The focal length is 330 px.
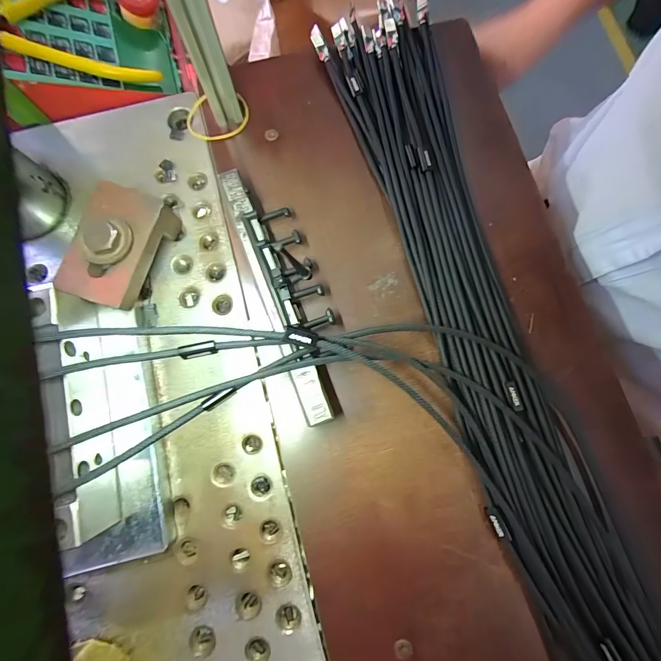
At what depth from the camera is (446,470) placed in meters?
0.21

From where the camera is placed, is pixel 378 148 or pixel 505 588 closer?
pixel 505 588

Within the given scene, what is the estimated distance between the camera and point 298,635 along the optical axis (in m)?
0.19

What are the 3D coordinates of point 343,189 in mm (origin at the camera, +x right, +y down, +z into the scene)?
(10, -104, 245)

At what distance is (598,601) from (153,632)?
0.26 metres

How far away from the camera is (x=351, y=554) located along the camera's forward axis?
20.2cm

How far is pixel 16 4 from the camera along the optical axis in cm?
28.5

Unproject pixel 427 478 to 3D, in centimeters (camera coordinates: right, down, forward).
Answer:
(6.1, 9.4, 20.9)

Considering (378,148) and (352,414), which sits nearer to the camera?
(352,414)

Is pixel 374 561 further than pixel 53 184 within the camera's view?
No

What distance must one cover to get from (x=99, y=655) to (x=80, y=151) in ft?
1.08

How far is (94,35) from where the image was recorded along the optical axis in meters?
0.31

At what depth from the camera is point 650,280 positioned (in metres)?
0.23

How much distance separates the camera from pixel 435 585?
0.20 metres

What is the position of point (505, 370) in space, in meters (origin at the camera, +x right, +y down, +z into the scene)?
(0.112, 0.025, 0.211)

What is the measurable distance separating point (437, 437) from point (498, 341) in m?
0.07

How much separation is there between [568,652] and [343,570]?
0.430ft

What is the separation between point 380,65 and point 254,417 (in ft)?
0.92

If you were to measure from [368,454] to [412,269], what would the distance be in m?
0.13

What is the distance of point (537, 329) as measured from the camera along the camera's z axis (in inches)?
8.88

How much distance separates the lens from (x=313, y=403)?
0.20m
